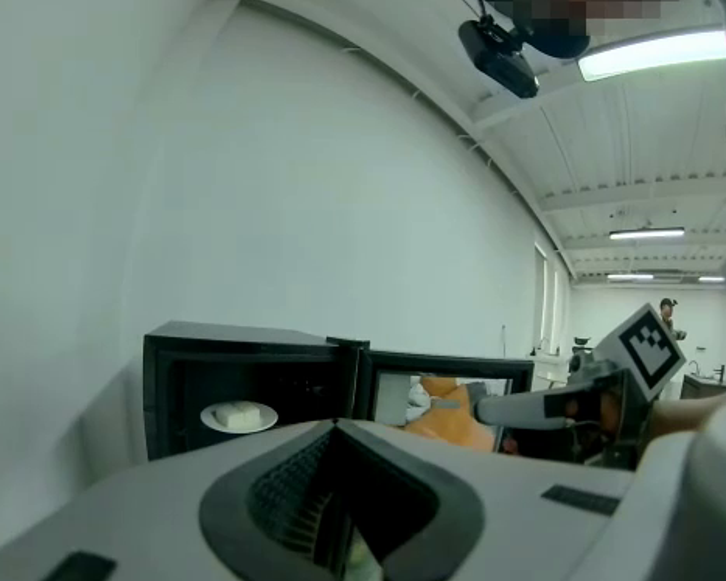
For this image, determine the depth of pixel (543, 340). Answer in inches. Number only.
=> 127.0
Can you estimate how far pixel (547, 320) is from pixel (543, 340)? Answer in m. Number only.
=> 0.368
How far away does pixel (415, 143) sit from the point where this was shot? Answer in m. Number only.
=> 1.442
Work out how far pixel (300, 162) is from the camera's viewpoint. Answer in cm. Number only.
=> 94.6
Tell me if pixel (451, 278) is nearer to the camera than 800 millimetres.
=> No.
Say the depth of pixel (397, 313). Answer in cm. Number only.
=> 125.9
